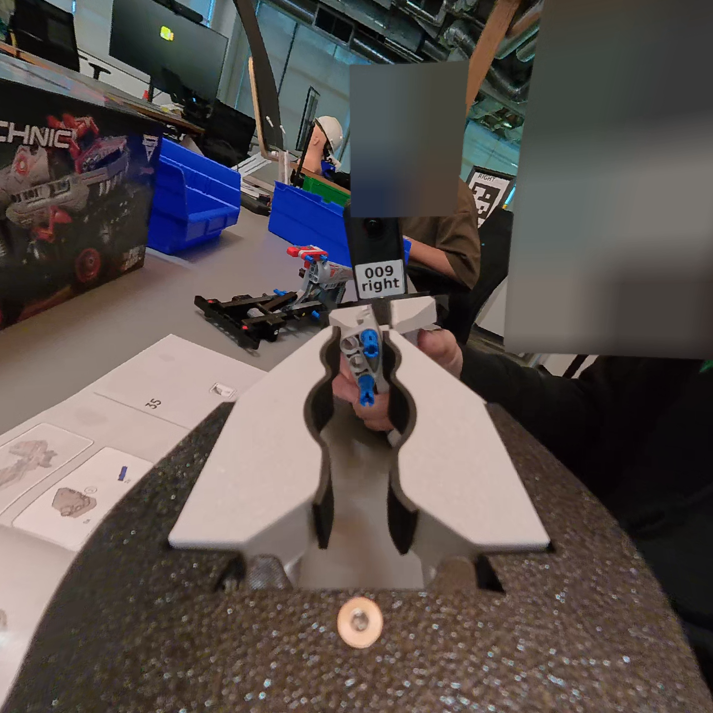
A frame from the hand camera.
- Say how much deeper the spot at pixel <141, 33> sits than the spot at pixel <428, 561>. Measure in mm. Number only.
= 4411
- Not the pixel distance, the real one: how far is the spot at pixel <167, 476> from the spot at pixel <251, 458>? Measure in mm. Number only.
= 17
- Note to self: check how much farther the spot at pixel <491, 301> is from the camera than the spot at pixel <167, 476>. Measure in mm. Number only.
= 3983
